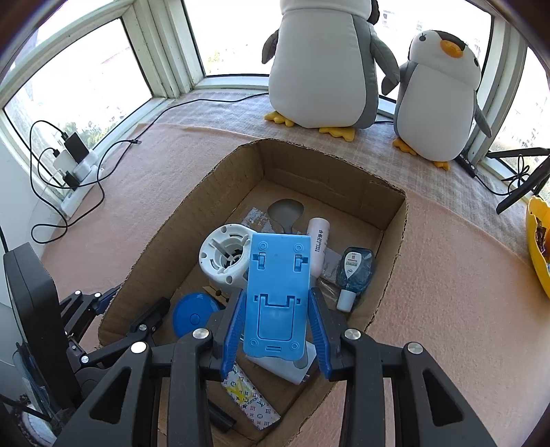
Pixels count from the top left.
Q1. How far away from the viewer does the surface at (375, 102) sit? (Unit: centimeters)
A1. 24.0 centimetres

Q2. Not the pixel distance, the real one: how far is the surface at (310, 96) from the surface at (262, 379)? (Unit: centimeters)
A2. 34.2 centimetres

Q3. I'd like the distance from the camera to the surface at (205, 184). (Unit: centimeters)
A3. 18.5 centimetres

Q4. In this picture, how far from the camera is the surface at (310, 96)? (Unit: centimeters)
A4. 25.0 centimetres

